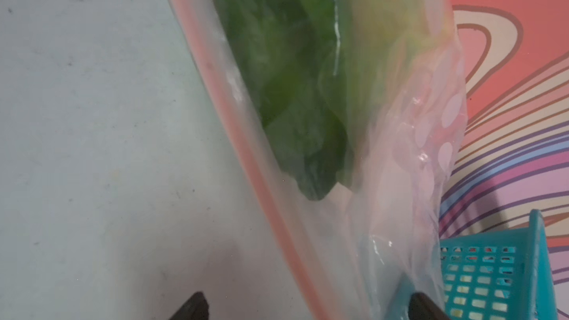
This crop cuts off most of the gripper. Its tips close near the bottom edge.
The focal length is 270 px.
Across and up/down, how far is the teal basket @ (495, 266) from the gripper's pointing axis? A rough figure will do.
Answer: Right 0.14 meters and down 0.07 meters.
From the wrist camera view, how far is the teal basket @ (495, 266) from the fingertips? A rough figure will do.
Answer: 0.18 meters.
